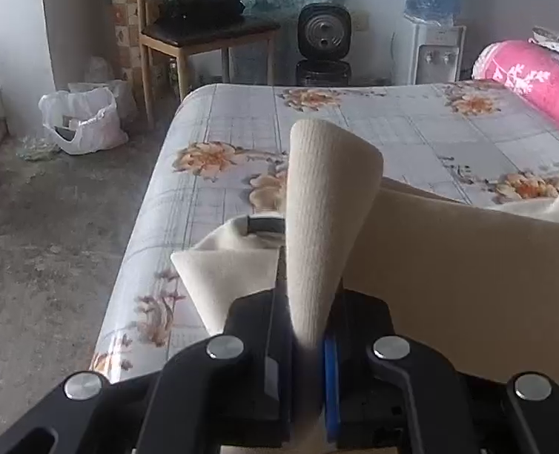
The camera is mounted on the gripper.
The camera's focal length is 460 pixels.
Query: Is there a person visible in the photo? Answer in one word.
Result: No
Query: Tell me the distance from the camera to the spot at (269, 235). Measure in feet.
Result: 1.3
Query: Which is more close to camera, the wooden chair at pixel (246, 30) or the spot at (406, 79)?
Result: wooden chair at pixel (246, 30)
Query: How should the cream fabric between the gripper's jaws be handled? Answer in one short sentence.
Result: Hold it firmly but gently, and move it slowly so it doesn't stretch or snag.
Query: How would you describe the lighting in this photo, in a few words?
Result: Soft, fairly dim indoor light
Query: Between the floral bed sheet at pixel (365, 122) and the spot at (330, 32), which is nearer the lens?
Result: floral bed sheet at pixel (365, 122)
